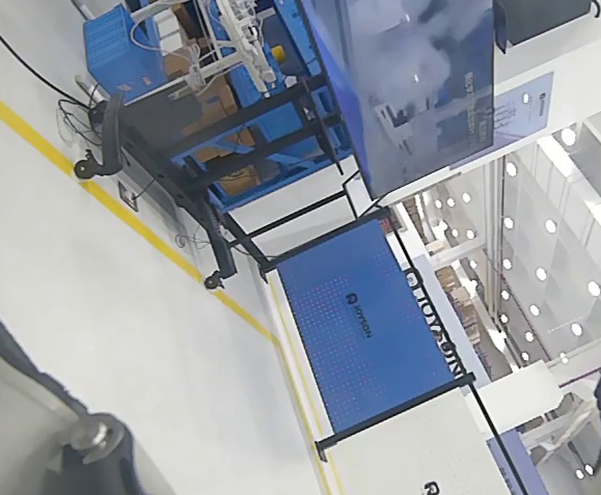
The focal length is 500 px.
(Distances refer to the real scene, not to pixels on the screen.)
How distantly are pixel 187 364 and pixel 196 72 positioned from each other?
4.403ft

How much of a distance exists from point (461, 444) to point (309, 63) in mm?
2435

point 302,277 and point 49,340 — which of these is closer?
point 49,340

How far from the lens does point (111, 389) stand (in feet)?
5.287

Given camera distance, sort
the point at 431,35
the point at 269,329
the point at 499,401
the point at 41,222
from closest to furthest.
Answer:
the point at 41,222 → the point at 431,35 → the point at 269,329 → the point at 499,401

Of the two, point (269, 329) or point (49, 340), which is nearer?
point (49, 340)

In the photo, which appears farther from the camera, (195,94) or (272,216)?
(272,216)

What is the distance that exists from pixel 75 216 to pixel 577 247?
602.8 cm

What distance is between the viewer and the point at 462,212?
643.7cm

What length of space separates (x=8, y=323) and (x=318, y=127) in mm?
1641

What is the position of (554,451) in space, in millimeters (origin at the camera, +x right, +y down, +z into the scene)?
(3321, 2691, 5901)

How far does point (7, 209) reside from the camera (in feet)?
5.215

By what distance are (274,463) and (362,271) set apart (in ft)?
5.285

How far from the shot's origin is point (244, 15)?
2849 mm

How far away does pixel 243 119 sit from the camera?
8.178 feet

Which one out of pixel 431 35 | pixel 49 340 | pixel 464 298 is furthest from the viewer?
pixel 464 298

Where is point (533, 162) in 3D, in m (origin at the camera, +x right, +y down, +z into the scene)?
(2.957, -1.114, 6.086)

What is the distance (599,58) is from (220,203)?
2.546 m

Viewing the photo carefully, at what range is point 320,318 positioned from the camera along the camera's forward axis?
365.2 cm

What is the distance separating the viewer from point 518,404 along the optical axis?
5.451 m

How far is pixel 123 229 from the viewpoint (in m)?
2.205

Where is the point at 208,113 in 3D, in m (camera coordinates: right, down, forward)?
(-0.436, -0.641, 2.561)

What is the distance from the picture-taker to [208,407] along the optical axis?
2.134m
